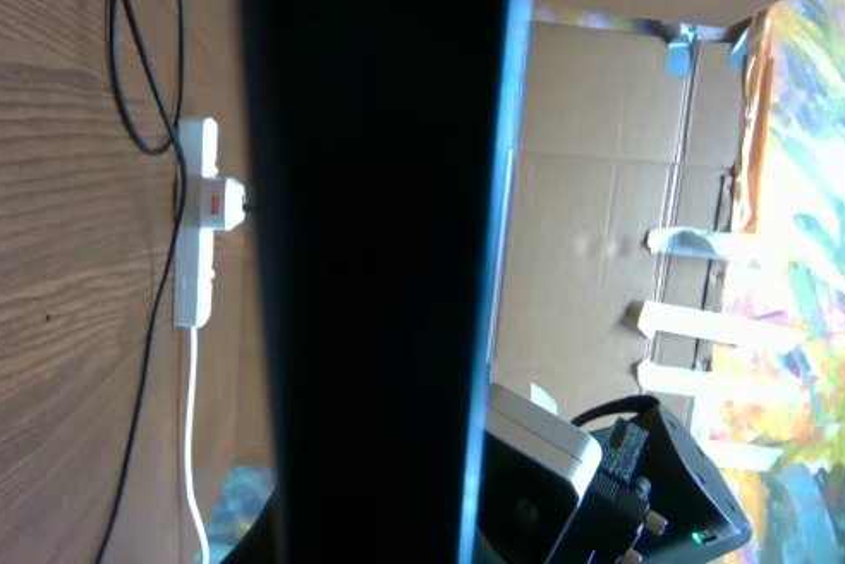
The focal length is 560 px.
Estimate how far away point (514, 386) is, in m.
1.03
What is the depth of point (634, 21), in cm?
94.3
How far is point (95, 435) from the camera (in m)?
0.38
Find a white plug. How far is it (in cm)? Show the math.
Pixel: (213, 214)
Edges: (206, 321), (213, 121)
Apparent span = sqrt((213 - 206)^2 + (321 - 121)^2) = 200 px
Actual span ≈ 20.0 cm
Depth = focal length * actual span / apparent span = 560 * 20.0 / 200 = 56.0 cm
